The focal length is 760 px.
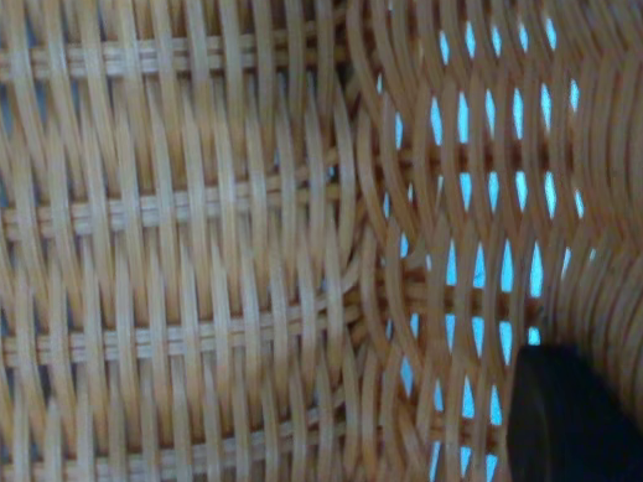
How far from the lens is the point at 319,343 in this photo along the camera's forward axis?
0.144 m

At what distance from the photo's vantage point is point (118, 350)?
14.0 centimetres

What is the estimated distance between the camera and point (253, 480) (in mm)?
146

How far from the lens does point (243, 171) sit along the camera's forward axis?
13.8 centimetres

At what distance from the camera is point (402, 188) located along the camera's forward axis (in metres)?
0.136

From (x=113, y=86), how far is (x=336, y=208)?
0.149 ft

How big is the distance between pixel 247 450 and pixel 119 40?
0.079 metres

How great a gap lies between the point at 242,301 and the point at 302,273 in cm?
1.3

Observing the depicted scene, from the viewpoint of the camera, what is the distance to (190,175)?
13.7cm

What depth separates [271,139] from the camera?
137 millimetres

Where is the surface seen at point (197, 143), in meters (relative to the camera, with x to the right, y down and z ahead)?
(-0.022, -0.018, 0.137)

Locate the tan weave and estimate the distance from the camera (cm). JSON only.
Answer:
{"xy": [157, 239], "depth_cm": 13.8}

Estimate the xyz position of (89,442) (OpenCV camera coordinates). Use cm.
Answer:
(-4.3, 3.8, 14.2)

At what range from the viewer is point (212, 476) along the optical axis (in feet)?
0.475

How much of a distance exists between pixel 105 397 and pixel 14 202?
0.128 ft
